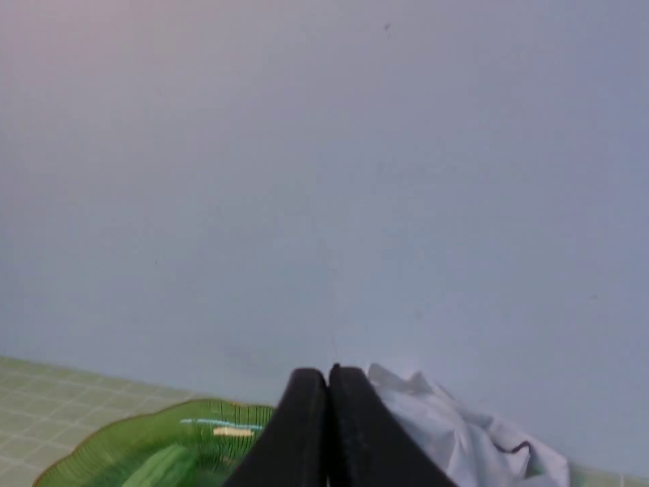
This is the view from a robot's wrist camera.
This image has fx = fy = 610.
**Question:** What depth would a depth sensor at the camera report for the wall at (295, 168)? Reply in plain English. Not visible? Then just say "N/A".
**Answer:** That's 50.6 centimeters.

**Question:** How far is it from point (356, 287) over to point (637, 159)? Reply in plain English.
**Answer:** Looks like 22.9 centimeters.

